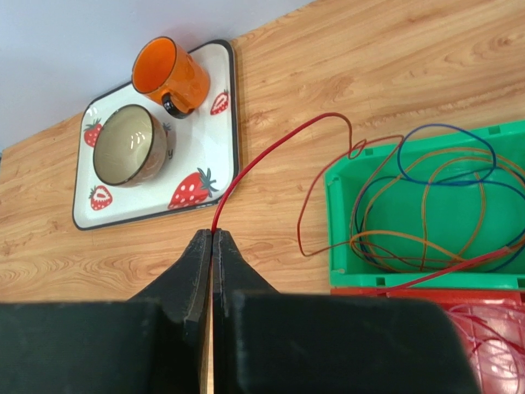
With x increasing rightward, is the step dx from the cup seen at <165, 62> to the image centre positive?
Yes
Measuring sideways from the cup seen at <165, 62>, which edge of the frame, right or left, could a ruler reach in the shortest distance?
Left
